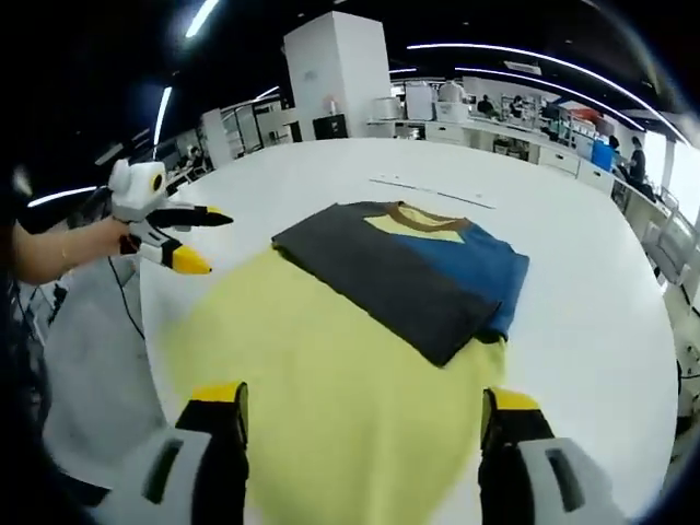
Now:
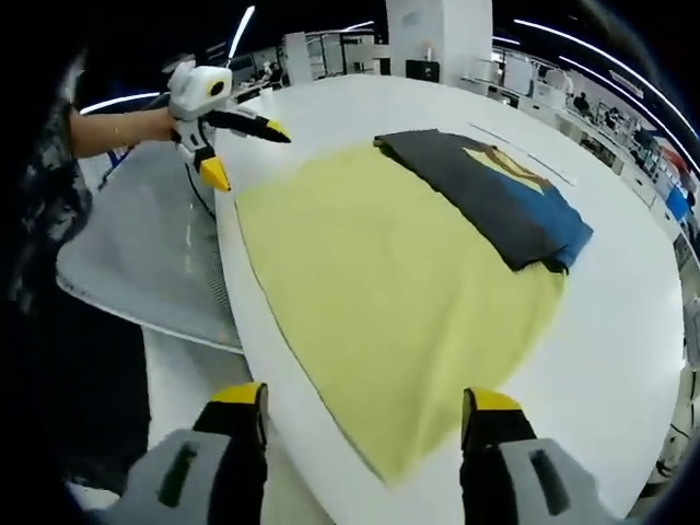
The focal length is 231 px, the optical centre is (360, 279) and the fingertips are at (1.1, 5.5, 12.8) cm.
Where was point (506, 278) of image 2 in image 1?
[433, 376]
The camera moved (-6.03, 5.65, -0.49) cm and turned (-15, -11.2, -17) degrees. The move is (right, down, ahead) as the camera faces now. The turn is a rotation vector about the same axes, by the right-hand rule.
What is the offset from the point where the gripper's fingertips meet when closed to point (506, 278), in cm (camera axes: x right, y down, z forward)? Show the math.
Same point in image 1: (433, 376)
Lens distortion: too large to triangulate
Depth: about 18.0 cm
Right of the camera: about 13.3 cm
Down from the camera: about -0.1 cm
From the fingertips = (right, down, depth) - fingertips = (13.3, -0.1, 18.0) - (1.1, 5.5, 12.8) = (12.2, -5.6, 5.2) cm
Between the fingers? no
